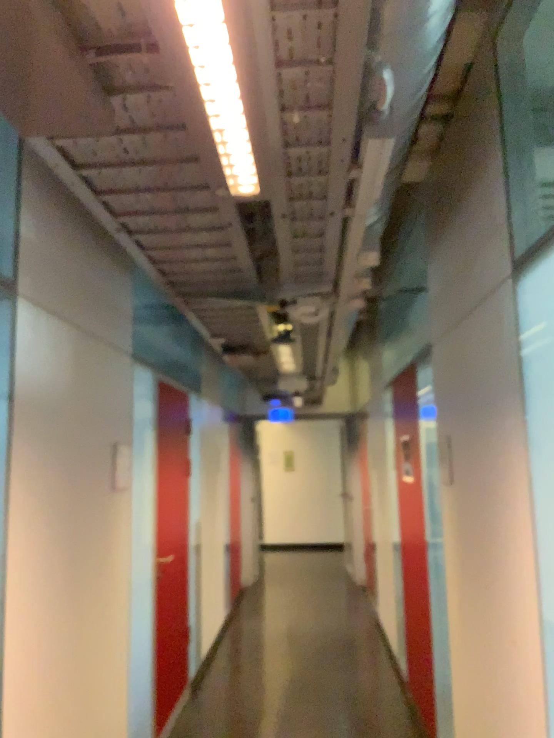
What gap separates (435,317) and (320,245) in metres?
1.05

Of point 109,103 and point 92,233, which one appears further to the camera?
point 92,233

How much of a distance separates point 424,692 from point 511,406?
251 cm

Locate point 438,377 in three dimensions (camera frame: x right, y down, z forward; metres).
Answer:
(0.76, 0.08, 2.92)

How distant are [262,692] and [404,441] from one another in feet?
6.50

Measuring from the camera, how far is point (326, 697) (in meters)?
4.15

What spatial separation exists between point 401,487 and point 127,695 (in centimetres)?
198

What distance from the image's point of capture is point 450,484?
8.88 ft

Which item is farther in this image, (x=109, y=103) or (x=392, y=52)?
(x=392, y=52)

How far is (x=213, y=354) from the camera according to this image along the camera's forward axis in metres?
4.11

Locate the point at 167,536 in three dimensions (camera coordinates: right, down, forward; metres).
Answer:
(-0.65, 1.06, 3.76)

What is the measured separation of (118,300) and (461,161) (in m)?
1.62

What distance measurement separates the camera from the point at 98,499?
259 cm

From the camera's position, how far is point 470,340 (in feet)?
7.65

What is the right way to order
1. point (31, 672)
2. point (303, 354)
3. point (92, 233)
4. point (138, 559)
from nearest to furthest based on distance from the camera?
point (31, 672) < point (92, 233) < point (138, 559) < point (303, 354)

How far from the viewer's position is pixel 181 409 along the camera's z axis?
433 cm

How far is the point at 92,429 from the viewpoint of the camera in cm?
255

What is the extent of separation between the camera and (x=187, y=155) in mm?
1443

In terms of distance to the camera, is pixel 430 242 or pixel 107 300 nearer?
pixel 107 300

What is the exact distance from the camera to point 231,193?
1595 millimetres

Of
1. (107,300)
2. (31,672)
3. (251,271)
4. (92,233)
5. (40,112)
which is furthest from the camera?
(107,300)

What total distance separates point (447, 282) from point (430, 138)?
69 centimetres

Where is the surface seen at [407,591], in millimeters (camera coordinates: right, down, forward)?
(805, 1414, 3828)
